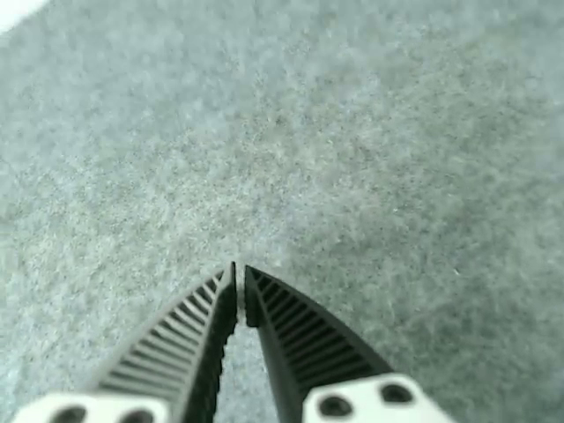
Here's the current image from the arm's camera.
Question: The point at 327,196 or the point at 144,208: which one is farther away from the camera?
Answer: point at 144,208

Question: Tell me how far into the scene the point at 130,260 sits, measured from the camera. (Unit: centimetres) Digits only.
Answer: 20.8

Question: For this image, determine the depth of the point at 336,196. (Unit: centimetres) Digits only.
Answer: 18.3

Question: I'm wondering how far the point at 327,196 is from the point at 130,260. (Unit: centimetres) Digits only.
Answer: 10.7

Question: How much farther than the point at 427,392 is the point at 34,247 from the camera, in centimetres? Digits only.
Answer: 9.0

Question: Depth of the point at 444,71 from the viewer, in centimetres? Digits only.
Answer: 18.7

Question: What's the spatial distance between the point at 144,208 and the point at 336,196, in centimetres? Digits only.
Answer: 10.6

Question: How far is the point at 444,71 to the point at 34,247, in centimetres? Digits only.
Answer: 24.2

